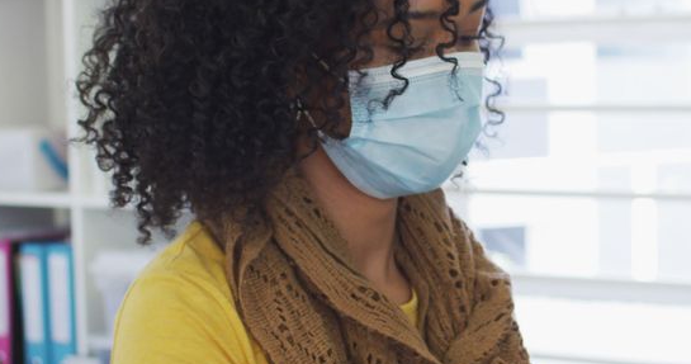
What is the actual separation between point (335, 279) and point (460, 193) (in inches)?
43.5

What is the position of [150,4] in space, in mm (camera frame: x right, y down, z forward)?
(-187, -171, 1286)

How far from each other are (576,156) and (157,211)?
3.52ft

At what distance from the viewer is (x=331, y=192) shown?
4.43 feet

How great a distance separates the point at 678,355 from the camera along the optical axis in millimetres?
2184

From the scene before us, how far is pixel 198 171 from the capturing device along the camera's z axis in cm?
127

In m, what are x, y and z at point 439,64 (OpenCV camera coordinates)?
(0.09, -0.11, 1.30)

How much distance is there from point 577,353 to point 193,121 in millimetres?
1172

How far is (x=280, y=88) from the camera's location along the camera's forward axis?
1.27m

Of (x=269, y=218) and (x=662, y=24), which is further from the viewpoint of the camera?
(x=662, y=24)

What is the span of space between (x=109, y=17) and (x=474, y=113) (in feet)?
1.30

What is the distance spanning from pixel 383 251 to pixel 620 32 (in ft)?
3.11

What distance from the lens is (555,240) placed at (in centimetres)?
228

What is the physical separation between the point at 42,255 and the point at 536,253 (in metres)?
1.07

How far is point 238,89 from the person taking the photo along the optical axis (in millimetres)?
1259

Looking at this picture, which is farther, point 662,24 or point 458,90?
point 662,24

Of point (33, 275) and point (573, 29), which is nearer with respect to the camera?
point (573, 29)

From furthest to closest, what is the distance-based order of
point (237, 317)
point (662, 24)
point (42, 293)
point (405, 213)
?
point (42, 293)
point (662, 24)
point (405, 213)
point (237, 317)

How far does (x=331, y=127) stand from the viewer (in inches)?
50.0

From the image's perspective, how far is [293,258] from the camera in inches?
49.0

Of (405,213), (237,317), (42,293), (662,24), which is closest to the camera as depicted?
(237,317)

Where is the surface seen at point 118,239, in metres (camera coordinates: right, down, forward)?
(-0.47, 0.12, 2.80)

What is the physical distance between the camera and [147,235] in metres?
1.36
